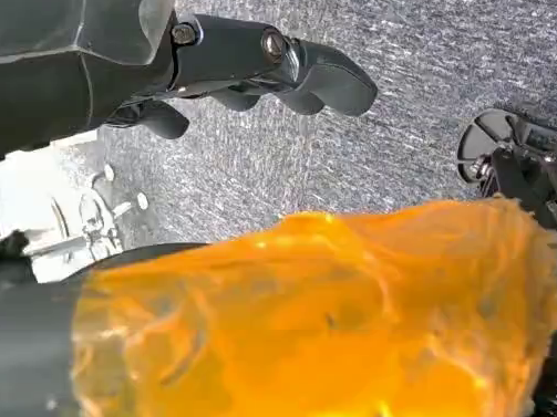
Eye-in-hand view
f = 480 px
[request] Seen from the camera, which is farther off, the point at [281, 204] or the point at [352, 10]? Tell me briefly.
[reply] The point at [281, 204], it's more distant.
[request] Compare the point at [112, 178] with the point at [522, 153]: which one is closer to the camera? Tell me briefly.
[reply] The point at [522, 153] is closer.
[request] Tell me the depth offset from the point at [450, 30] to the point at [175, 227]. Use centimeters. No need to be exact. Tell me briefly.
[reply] 61 cm behind.
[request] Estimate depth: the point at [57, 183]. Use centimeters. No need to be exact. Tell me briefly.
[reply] 175 cm or so.
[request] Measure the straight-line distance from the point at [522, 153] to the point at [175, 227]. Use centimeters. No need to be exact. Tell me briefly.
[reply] The distance is about 86 cm.
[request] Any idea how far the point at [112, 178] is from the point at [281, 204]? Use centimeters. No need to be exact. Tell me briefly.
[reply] It's about 72 cm.
